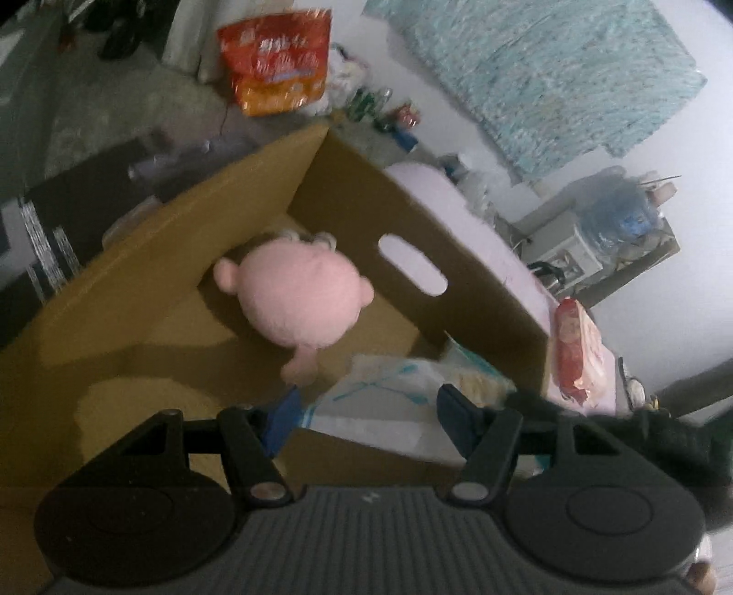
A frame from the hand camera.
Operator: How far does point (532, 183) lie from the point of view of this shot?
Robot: around 149.9 cm
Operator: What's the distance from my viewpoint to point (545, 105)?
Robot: around 118.5 cm
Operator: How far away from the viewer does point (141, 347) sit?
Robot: around 21.7 cm
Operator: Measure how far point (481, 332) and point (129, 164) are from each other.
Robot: around 44.1 cm
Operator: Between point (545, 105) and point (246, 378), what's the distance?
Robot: around 161.5 cm
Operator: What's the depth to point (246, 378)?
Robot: around 25.4 cm
